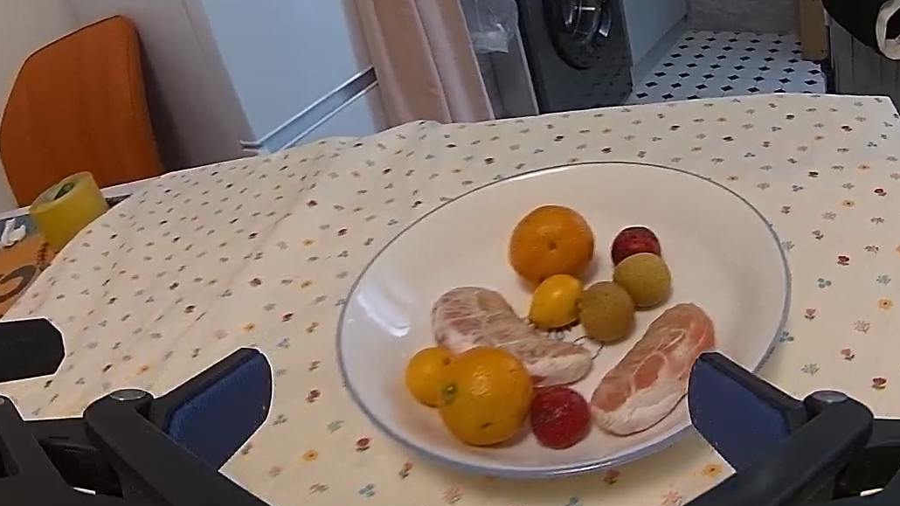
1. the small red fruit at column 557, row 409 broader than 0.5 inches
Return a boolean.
true
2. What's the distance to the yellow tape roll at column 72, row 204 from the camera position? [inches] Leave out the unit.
21.7
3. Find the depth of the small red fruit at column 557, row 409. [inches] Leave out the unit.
9.5
